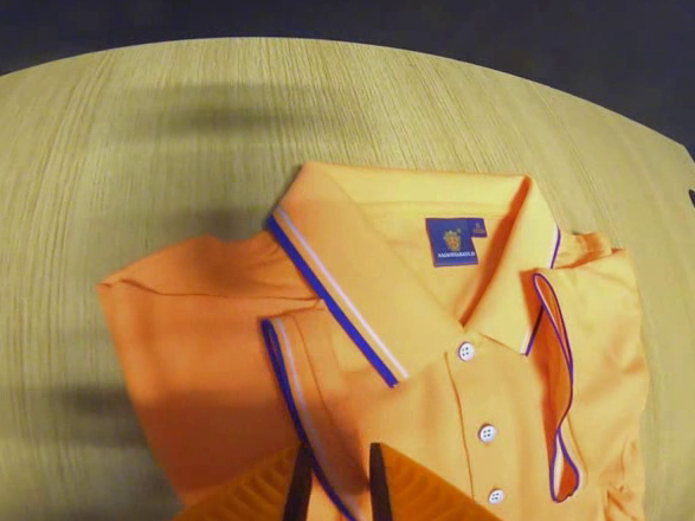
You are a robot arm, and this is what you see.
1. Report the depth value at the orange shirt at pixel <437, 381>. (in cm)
17.1 cm
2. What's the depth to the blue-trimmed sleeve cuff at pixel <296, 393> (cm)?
14.9 cm
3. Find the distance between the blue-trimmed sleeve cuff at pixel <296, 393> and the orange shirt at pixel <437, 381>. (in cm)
6.9 cm
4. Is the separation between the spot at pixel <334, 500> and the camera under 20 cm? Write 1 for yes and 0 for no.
1
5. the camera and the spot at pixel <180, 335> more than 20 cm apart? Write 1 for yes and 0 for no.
0
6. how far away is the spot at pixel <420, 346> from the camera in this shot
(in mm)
174 mm
